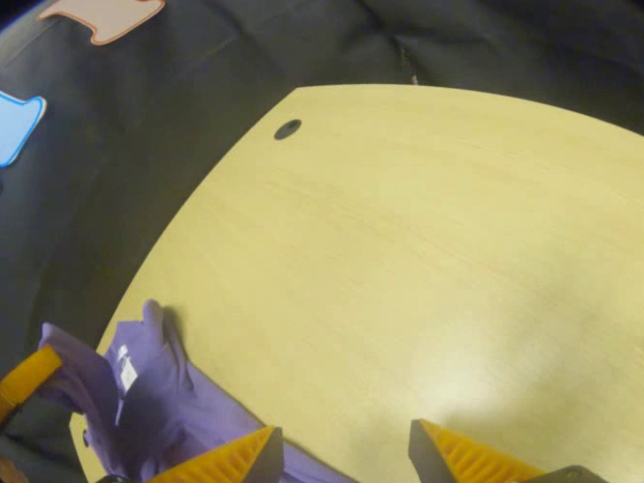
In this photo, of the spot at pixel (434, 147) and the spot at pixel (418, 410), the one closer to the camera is the spot at pixel (418, 410).
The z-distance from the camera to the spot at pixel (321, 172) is 38.9 cm.
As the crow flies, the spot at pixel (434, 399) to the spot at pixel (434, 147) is 27.3 cm.
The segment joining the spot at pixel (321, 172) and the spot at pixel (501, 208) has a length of 23.0 cm.
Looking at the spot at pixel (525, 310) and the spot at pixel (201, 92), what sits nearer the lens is the spot at pixel (525, 310).
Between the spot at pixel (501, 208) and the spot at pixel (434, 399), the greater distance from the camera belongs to the spot at pixel (501, 208).
